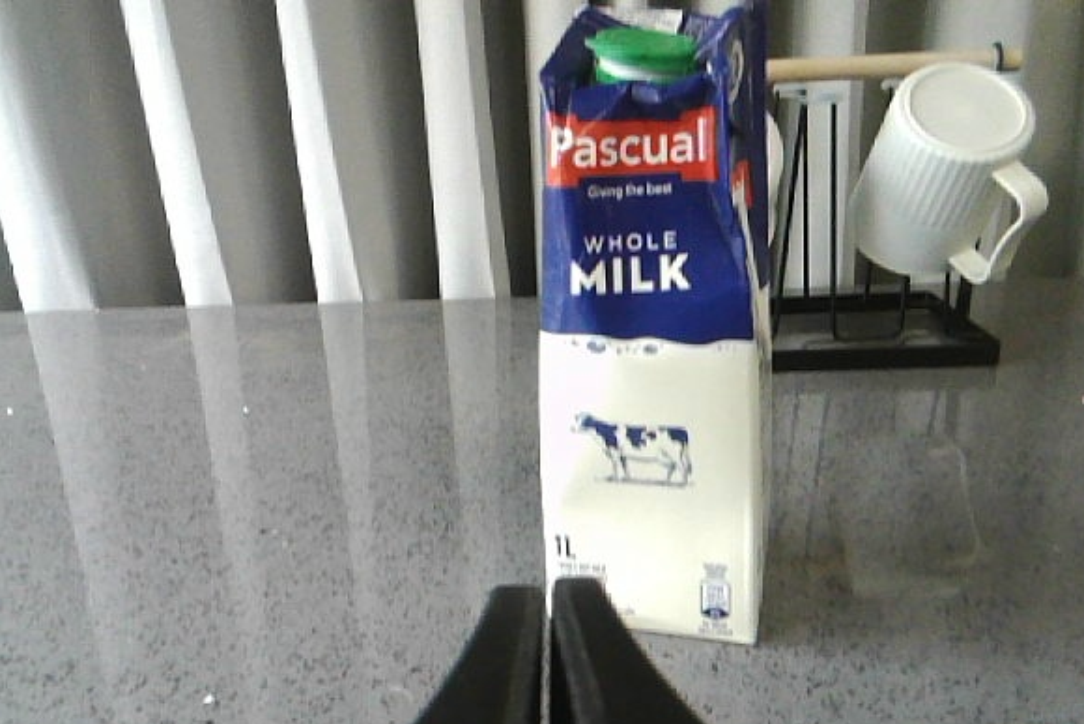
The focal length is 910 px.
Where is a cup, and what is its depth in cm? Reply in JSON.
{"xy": [942, 167], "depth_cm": 50.2}
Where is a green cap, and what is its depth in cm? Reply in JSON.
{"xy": [630, 55], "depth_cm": 26.4}
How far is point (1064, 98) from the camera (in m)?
0.730
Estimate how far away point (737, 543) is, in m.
0.302
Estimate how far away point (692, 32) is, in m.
0.305
